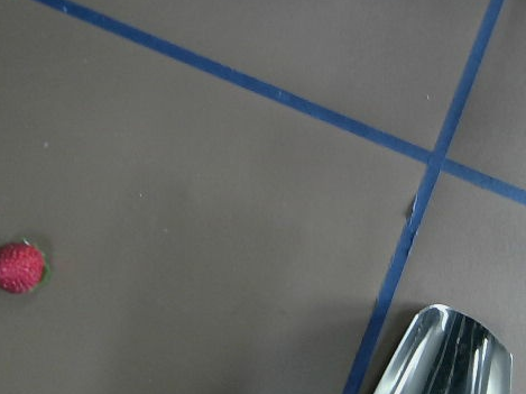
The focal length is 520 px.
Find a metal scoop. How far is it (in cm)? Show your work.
Pixel: (444, 383)
Opposite edges: (387, 368), (510, 368)
Size in the image = 510 − 387 = 123 px
True size ≈ 8.6 cm
Distance from the camera = focal length × true size ÷ size in the image = 520 × 8.6 ÷ 123 = 36.4 cm
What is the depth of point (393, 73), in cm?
38.1
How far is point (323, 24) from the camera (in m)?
0.382
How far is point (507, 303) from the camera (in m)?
0.366
